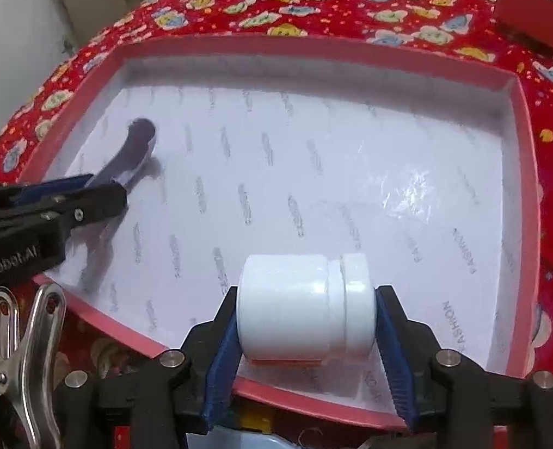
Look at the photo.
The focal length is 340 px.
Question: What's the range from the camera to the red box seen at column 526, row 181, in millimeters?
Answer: Depth: 119 mm.

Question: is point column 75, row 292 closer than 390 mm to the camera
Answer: yep

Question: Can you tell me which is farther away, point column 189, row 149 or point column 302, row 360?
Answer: Looks like point column 189, row 149.

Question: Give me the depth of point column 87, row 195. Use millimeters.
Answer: The camera is 146 mm from point column 87, row 195.

